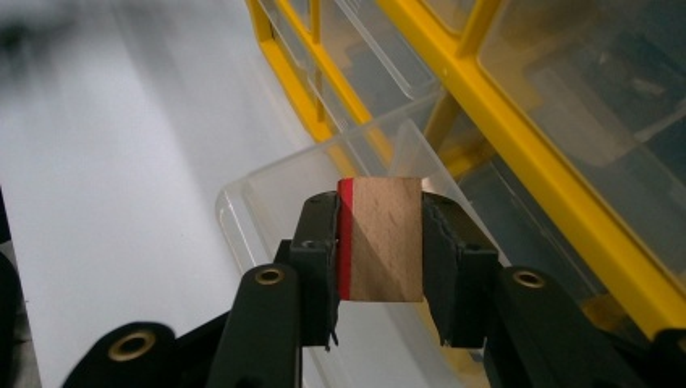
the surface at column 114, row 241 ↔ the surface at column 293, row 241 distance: 12.3 in
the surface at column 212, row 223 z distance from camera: 12.7 in
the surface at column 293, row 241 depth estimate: 2.9 in
